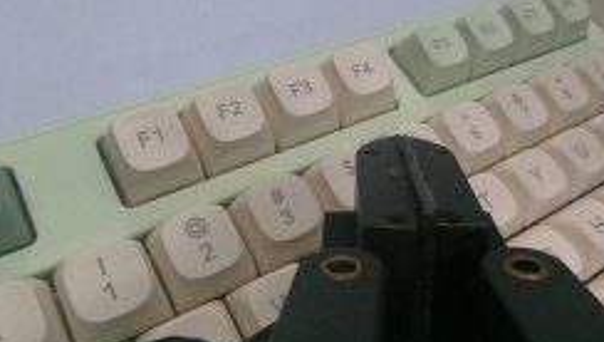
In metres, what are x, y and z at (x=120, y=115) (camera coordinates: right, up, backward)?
(-0.043, 0.013, -0.133)

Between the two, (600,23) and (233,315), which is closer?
(233,315)

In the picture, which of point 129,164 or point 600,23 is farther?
point 600,23

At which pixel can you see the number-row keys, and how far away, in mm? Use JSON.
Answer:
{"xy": [276, 214], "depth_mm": 116}

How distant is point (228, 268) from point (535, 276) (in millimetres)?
61

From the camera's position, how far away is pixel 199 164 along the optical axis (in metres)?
0.125

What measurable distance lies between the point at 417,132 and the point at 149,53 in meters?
0.104

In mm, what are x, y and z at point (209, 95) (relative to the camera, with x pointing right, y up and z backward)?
(-21, 17, -127)

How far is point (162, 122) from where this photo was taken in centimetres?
12.2

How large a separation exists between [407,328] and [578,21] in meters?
0.141

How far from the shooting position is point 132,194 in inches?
4.71

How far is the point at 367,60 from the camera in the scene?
0.471ft

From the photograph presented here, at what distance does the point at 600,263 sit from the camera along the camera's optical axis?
126mm

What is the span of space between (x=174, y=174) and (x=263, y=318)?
38mm

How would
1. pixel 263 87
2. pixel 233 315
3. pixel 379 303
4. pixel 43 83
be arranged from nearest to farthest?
1. pixel 379 303
2. pixel 233 315
3. pixel 263 87
4. pixel 43 83

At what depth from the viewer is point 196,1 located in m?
0.211

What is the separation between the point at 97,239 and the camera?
115 mm

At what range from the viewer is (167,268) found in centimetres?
10.8
